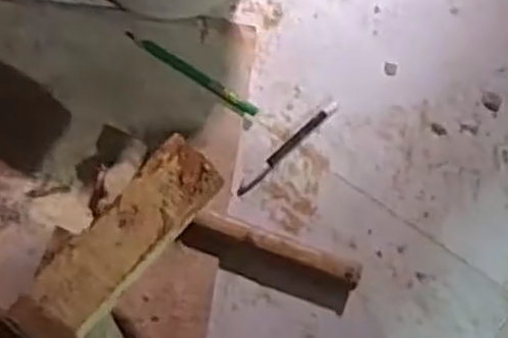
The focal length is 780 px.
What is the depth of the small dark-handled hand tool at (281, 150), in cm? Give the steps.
Edges: (236, 195), (334, 103)
Actual size across the view: about 14.3 cm
Size in the image = sqrt((334 - 236)^2 + (195 - 103)^2) = 134 px
Depth = focal length * actual size / size in the image = 780 * 14.3 / 134 = 83.2 cm
